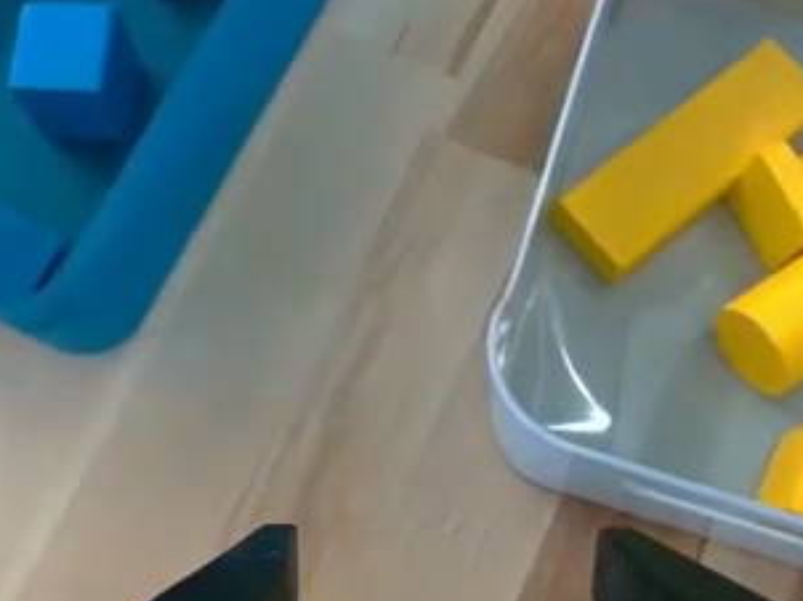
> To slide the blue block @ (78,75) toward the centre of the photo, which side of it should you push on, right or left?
Left.
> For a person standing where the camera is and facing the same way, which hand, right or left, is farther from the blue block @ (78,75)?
Right.
